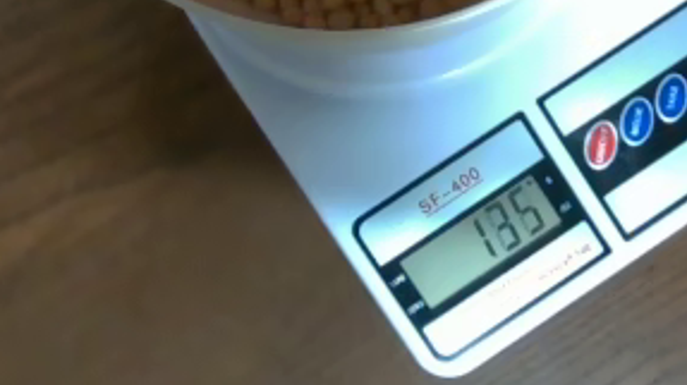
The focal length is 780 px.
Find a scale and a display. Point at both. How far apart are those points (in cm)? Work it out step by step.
Scale: pixel (501, 175), depth ≈ 25.3 cm
Display: pixel (489, 235), depth ≈ 25.3 cm
Difference across the image ≈ 2.0 cm
Depth difference = 25.3 - 25.3 = 0.0 cm
Distance = sqrt(difference across the image^2 + depth difference^2) = sqrt(2.0^2 + 0.0^2) = 2.0 cm
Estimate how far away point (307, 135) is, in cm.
25.0
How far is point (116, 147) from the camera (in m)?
0.273
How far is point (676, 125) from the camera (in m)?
0.256
